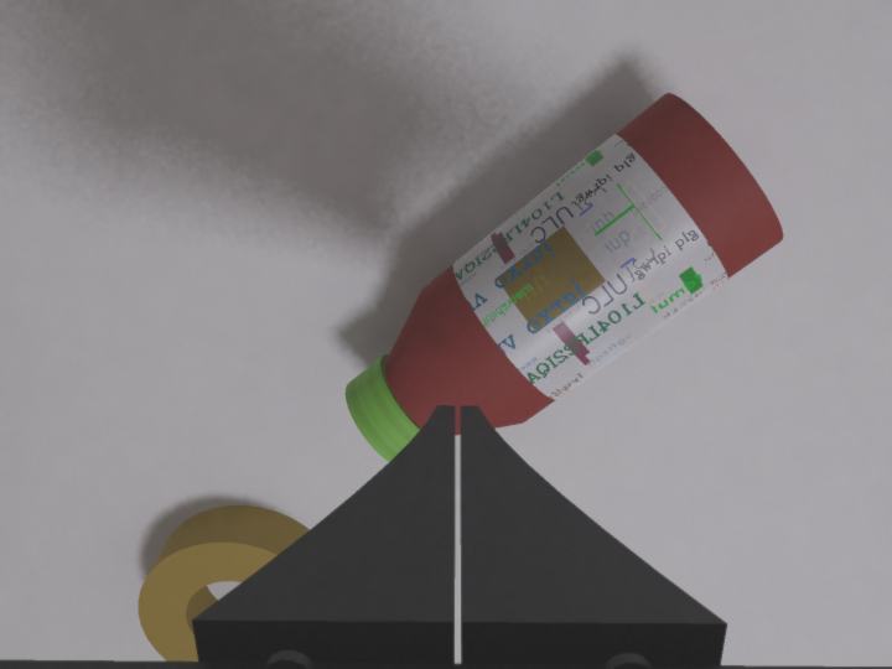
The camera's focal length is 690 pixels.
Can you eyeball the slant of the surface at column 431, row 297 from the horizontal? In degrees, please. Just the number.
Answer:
74
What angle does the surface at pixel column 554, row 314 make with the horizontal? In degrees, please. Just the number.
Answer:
10
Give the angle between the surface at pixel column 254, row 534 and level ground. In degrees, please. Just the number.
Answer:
90
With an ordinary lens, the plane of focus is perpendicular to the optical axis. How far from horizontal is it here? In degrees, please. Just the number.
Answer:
23
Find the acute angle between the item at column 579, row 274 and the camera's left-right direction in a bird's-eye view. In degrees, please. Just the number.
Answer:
40
